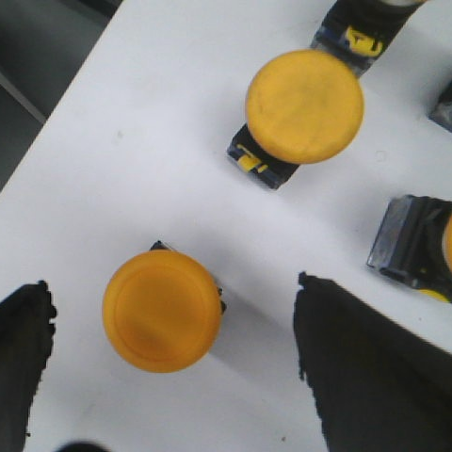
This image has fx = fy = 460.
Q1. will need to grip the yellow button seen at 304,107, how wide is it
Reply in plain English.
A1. From the image, the width of the yellow button seen at 304,107 is estimated at 3.8 cm.

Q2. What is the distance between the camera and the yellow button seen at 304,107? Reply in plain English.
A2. From where the picture was taken, the yellow button seen at 304,107 is about 15.1 cm away.

